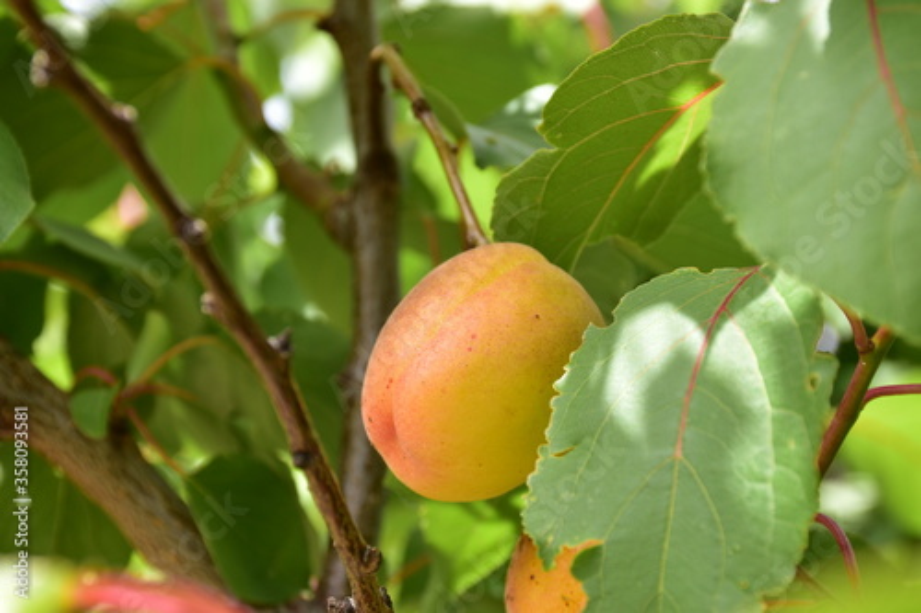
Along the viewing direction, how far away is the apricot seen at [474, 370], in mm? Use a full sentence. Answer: The estimated depth of the apricot seen at [474, 370] from the camera is 285 millimeters.
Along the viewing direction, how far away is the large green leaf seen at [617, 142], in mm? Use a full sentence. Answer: The estimated depth of the large green leaf seen at [617, 142] from the camera is 309 millimeters.
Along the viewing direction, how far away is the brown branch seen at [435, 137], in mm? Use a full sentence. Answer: The estimated depth of the brown branch seen at [435, 137] from the camera is 333 millimeters.
